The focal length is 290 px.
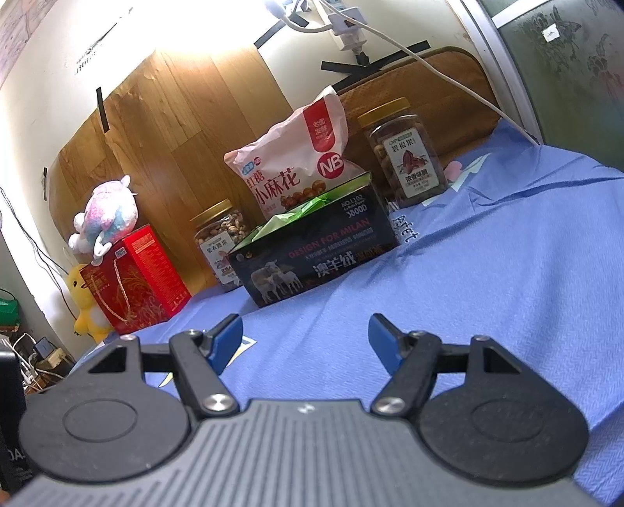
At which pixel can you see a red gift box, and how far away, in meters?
(137,277), 0.520 meters

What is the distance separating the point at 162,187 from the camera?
23.00 inches

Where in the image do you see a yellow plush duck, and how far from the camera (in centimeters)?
(88, 308), 57.6 centimeters

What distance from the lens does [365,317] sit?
0.24 meters

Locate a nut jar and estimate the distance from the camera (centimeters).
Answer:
(222, 242), 50.8 centimeters

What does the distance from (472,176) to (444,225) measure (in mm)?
139

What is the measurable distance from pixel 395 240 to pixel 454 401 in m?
0.27

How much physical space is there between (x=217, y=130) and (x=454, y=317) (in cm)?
53.2

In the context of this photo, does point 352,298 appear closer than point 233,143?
Yes

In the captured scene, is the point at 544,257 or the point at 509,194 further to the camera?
the point at 509,194

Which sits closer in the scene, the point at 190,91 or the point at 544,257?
the point at 544,257

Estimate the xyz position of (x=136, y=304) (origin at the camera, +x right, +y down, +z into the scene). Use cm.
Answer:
(-36.7, 11.7, 54.3)

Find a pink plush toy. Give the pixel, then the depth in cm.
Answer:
(105, 218), 47.1 cm

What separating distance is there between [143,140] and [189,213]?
20.6cm

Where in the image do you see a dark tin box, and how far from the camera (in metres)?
(312, 257), 0.334 metres

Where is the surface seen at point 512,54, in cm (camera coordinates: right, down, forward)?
(37.3, -35.3, 33.1)

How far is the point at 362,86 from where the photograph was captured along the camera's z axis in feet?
1.52

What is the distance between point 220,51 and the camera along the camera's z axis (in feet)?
1.53

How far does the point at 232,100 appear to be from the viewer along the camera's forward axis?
0.50m

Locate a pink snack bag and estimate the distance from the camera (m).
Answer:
(300, 164), 0.465 m

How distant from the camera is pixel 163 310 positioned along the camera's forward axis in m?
0.54

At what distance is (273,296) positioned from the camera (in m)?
0.37

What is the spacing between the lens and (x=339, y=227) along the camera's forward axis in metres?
0.31
